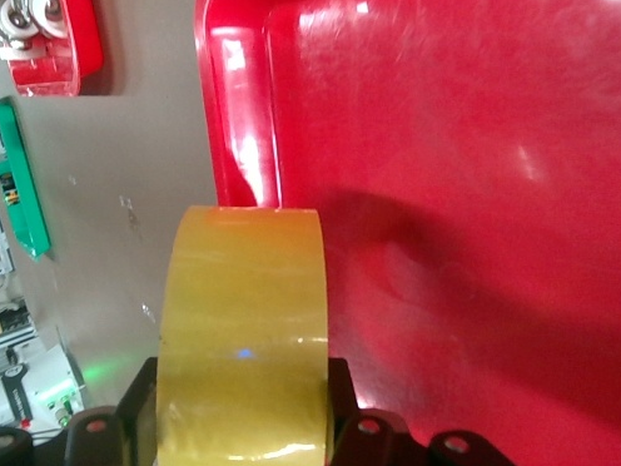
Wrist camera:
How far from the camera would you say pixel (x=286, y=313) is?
About 14.4 cm from the camera.
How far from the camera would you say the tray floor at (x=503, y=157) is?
About 16.5 cm from the camera.
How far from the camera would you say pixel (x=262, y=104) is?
About 24.9 cm from the camera.
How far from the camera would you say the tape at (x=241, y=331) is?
About 14.2 cm from the camera.
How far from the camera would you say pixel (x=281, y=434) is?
About 13.8 cm from the camera.
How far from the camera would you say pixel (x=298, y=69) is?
About 22.8 cm from the camera.
